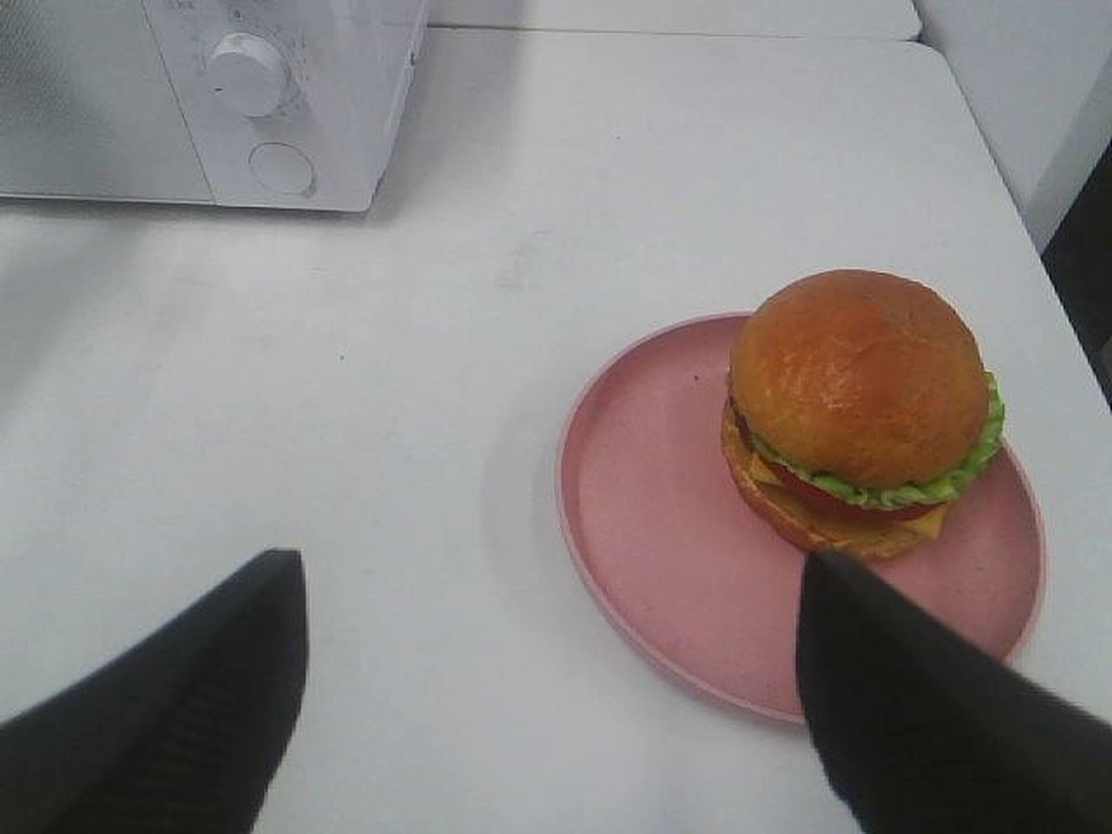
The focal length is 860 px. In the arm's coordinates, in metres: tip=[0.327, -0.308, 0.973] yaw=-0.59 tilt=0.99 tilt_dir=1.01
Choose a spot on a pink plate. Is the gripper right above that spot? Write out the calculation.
Pink plate: pixel (643, 506)
Going straight down, the gripper lands: below the picture
Error right in the picture ≈ 0.035 m
Error up in the picture ≈ 0.145 m
Picture right, in the arm's axes = (cos(yaw), sin(yaw)) = (cos(-0.59), sin(-0.59)) = (0.831, -0.556)
Picture up, in the arm's axes = (-sin(yaw), cos(yaw)) = (0.556, 0.831)
Move = error right × picture right + error up × picture up = 0.035 × (0.831, -0.556) + 0.145 × (0.556, 0.831) = (0.110, 0.101) m
New position = tip + move = (0.327, -0.308) + (0.110, 0.101) = (0.437, -0.207) m
Distance to move = √(0.110² + 0.101²) = 0.149 m
Lined up (within 0.02 m)? 0.149 ≥ 0.02, so no
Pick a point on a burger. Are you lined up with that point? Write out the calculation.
Burger: pixel (860, 407)
Going straight down, the gripper lands: below the picture
Error right in the picture ≈ 0.114 m
Error up in the picture ≈ 0.143 m
Picture right, in the arm's axes = (cos(yaw), sin(yaw)) = (cos(-0.59), sin(-0.59)) = (0.831, -0.556)
Picture up, in the arm's axes = (-sin(yaw), cos(yaw)) = (0.556, 0.831)
Move = error right × picture right + error up × picture up = 0.114 × (0.831, -0.556) + 0.143 × (0.556, 0.831) = (0.174, 0.055) m
New position = tip + move = (0.327, -0.308) + (0.174, 0.055) = (0.501, -0.253) m
Distance to move = √(0.174² + 0.055²) = 0.182 m
Lined up (within 0.02 m)? 0.182 ≥ 0.02, so no
